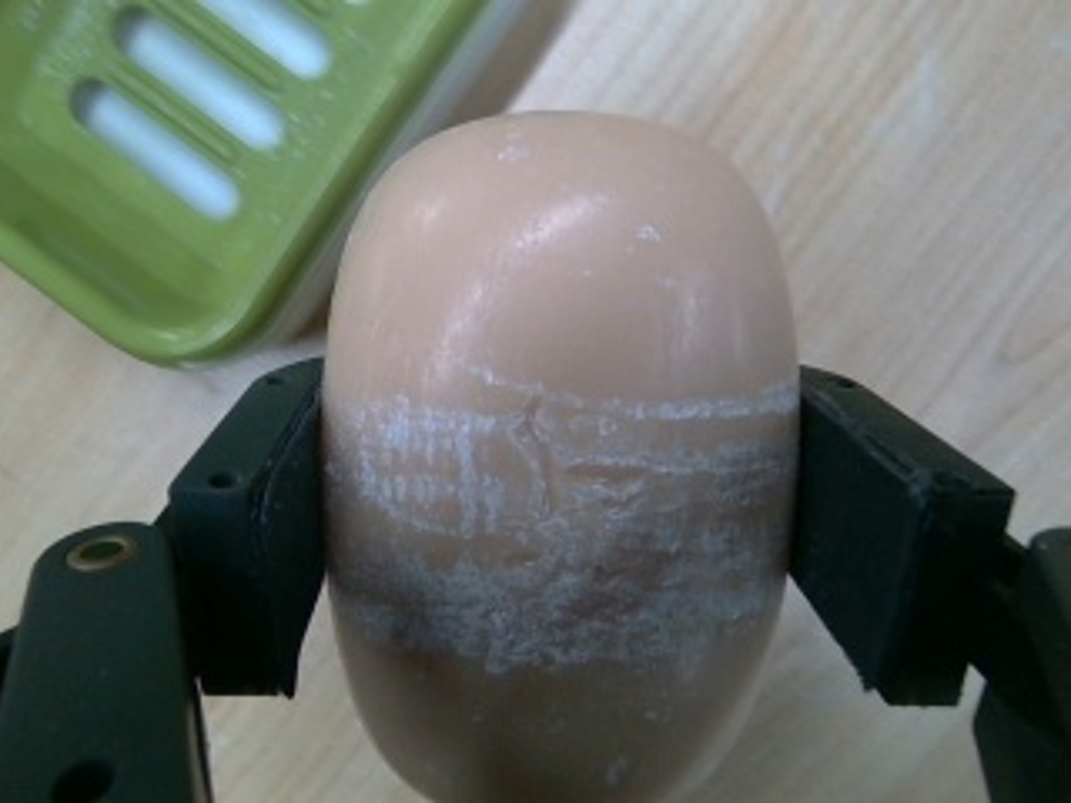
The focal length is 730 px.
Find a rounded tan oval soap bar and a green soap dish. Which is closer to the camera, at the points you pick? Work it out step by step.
Rounded tan oval soap bar: at (560, 393), depth ≈ 6.6 cm
Green soap dish: at (148, 142), depth ≈ 15.1 cm
Comparison: 6.6 < 15.1
Answer: rounded tan oval soap bar
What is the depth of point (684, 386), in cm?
6.7
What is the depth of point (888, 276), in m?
0.15
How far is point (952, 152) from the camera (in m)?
0.15
